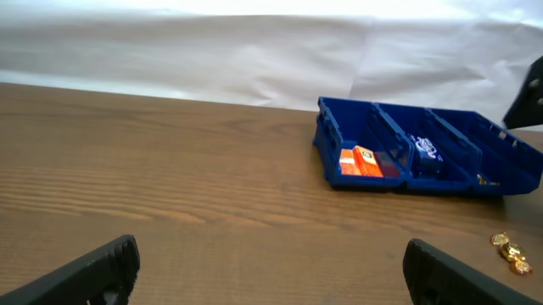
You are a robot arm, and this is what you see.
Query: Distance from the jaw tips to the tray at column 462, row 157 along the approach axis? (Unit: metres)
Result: approx. 0.294 meters
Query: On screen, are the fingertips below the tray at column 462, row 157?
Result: yes
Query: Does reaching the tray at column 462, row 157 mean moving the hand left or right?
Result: right
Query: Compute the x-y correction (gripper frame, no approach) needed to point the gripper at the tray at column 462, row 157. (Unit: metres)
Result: 0.264 meters right, then 0.106 meters down
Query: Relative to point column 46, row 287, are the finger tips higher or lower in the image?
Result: higher
